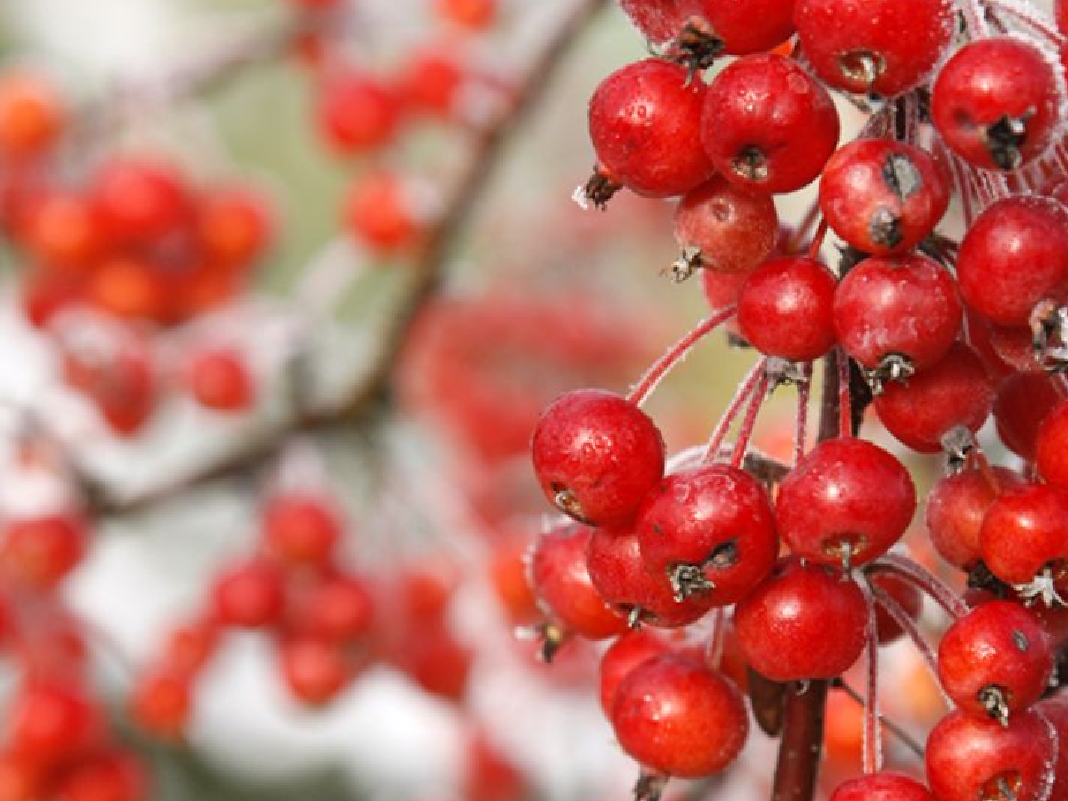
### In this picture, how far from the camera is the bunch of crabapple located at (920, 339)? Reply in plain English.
The depth of the bunch of crabapple located at (920, 339) is 161 millimetres.

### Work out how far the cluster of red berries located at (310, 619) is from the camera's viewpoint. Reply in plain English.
Measured from the camera, the cluster of red berries located at (310, 619) is 309 millimetres away.

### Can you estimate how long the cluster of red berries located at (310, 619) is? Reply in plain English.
A ruler laid along the cluster of red berries located at (310, 619) would read about 38 millimetres.

